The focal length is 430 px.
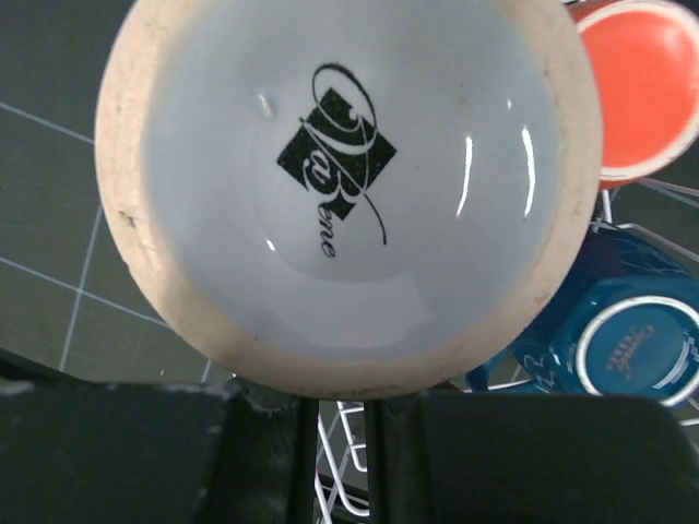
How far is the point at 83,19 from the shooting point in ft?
0.893

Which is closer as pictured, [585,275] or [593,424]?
[593,424]

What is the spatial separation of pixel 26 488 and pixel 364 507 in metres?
0.358

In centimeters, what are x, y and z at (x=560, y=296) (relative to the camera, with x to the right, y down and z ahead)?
(8.1, 1.3, 16.4)

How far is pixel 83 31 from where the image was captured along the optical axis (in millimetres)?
274

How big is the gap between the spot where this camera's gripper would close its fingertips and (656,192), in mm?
240

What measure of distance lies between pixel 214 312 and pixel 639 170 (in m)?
0.153

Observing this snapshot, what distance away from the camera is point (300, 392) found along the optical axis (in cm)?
7.7

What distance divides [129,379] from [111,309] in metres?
0.057

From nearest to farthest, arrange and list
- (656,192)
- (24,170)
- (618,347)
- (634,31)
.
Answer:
(634,31) → (618,347) → (656,192) → (24,170)

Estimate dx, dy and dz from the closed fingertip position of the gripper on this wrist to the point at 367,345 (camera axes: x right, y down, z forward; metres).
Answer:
(0.005, -0.007, -0.093)

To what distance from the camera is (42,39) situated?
0.277 metres

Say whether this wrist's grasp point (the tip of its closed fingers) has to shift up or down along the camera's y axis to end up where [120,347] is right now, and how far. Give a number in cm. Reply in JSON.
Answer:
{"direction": "down", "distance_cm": 4.7}

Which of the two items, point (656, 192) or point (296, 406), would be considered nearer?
point (296, 406)

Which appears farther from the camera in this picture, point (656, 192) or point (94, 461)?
point (656, 192)

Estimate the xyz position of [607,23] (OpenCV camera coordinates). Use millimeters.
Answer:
(82, -76, 136)

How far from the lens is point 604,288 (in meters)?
0.152

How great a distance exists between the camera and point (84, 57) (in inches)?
10.91

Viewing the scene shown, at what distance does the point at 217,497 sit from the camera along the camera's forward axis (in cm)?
3.8

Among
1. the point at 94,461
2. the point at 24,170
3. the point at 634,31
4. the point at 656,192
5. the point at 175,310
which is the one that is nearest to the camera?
the point at 94,461

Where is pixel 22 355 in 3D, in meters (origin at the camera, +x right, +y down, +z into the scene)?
(-0.256, 0.073, 0.330)

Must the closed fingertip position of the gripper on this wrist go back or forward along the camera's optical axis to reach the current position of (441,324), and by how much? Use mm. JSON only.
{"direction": "back", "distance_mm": 93}

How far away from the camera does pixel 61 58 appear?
0.913 ft

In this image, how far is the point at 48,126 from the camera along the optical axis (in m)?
0.289

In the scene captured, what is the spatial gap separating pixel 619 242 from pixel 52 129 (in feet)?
1.128

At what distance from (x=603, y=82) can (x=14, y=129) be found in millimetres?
350
